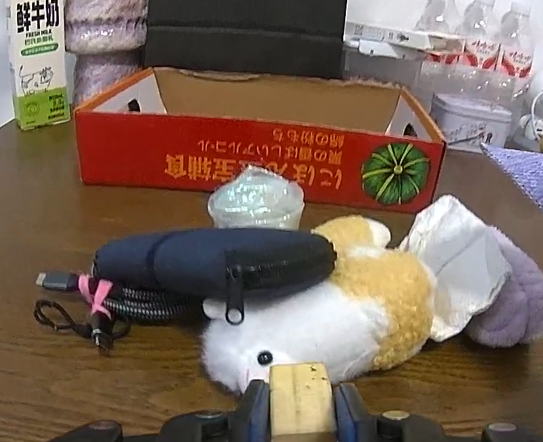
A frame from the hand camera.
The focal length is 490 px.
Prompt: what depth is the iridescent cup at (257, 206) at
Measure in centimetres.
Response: 30.8

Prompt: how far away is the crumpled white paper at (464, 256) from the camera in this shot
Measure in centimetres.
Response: 26.0

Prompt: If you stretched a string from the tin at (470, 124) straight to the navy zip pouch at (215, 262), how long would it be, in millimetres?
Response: 525

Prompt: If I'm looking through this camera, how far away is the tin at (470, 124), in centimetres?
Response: 61.3

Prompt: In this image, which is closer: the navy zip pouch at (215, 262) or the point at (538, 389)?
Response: navy zip pouch at (215, 262)

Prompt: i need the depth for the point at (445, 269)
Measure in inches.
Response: 10.4

